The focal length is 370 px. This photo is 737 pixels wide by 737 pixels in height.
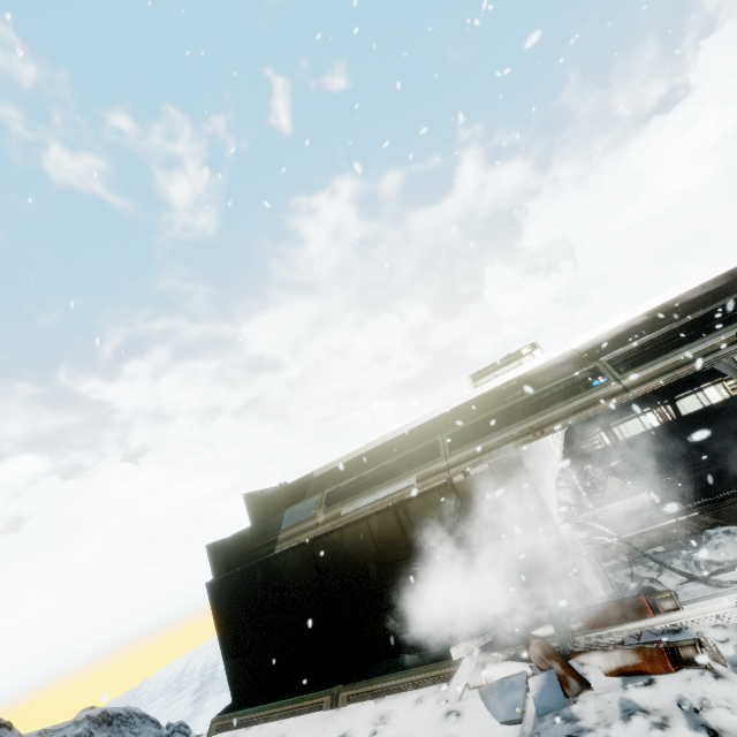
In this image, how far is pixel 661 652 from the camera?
438 cm

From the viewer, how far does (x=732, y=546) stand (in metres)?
5.80

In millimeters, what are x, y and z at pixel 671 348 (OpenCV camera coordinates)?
(9875, -656, 11992)

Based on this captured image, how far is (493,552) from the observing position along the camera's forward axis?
275 inches

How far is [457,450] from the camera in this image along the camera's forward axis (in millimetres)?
7957

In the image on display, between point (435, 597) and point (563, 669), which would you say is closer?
point (563, 669)

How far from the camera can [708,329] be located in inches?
459

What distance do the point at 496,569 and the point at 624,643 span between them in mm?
2120

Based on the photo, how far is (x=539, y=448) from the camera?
623cm

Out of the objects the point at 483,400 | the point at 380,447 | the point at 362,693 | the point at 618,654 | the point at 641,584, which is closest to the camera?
the point at 618,654

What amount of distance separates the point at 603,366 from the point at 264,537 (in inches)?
360

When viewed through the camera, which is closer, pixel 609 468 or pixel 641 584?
pixel 641 584

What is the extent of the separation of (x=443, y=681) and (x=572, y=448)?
874 cm

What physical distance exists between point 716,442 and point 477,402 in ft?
28.8

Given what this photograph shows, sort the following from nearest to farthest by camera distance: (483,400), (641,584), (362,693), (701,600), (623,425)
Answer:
(701,600) < (641,584) < (362,693) < (483,400) < (623,425)

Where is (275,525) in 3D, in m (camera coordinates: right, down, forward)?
(-2.52, 4.27, 10.01)

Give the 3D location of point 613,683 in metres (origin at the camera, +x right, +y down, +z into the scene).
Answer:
(3.01, 3.87, 4.53)

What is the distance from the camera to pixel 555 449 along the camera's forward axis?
6.05 m

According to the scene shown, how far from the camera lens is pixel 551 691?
477cm

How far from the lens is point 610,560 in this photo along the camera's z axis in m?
8.64

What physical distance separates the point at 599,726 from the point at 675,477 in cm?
1012

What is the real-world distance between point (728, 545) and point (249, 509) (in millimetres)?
11564

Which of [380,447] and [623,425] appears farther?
[623,425]
